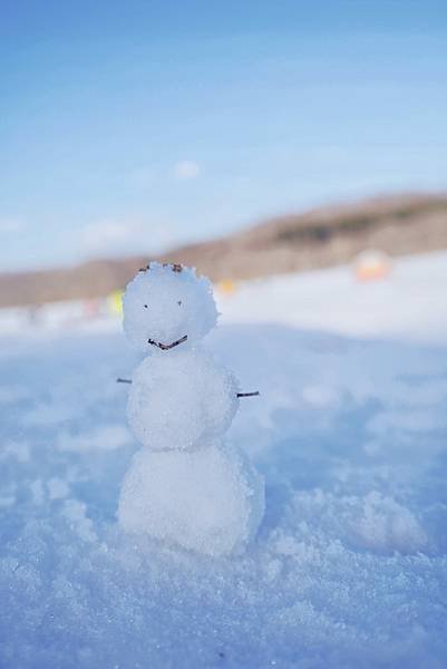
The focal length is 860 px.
Estimate the real-world distance between the snowman's head at column 167, row 307 and the snowman's base snowball at column 193, row 498.
[a] 13.7 centimeters
[b] 20.1 centimeters
[a] 13.7 centimeters
Estimate the real-world distance between the snowman at column 183, row 423 and point column 93, row 472.
[a] 19.9 centimeters
[b] 107.0 centimeters
[c] 34.8 centimeters
[d] 61.1 centimeters
[a] 19.9 centimeters
Estimate the real-world distance between point column 149, row 497 and point column 49, row 521.
[a] 3.2 centimeters
[b] 1.8 centimeters
[c] 9.7 centimeters
[d] 5.6 centimeters
[c] 9.7 centimeters
What distance separates the snowman's head from the camera?
[a] 60.0 centimeters
[b] 13.9 centimeters
[c] 28.8 centimeters
[a] 60.0 centimeters
